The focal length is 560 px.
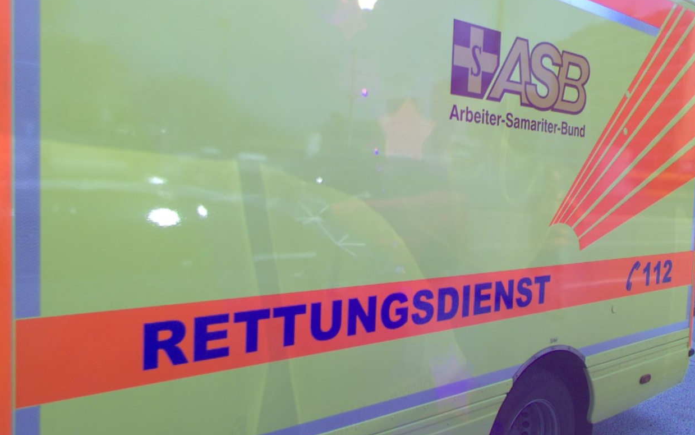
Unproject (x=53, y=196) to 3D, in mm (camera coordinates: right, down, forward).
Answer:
(-691, -49, 1365)

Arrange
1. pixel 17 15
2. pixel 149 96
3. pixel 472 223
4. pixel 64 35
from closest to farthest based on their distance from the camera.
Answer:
1. pixel 17 15
2. pixel 64 35
3. pixel 149 96
4. pixel 472 223

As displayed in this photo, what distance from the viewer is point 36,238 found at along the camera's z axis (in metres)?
1.31

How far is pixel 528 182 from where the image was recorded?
2.38 metres

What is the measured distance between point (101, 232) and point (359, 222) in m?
0.79

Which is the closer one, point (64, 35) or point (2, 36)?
point (2, 36)

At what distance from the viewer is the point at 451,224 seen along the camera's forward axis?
1989 mm

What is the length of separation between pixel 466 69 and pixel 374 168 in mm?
639

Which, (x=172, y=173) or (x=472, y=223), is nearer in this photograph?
(x=172, y=173)

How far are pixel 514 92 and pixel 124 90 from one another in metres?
1.43

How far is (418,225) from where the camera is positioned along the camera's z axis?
2057mm

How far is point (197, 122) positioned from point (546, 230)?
169cm

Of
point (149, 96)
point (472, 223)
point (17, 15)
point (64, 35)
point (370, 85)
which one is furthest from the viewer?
point (472, 223)

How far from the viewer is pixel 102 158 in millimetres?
1320

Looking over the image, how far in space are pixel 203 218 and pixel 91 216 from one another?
0.99 ft

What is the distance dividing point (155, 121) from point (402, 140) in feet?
2.34

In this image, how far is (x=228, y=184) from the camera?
1419mm

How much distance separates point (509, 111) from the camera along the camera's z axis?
223cm

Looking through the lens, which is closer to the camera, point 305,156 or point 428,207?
point 305,156

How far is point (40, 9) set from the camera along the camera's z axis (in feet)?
4.13

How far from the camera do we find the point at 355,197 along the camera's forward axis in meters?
1.87

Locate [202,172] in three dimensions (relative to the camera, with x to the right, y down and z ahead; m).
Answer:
(-0.35, -0.11, 1.38)

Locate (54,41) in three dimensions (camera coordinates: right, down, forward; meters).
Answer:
(-0.69, -0.40, 1.36)
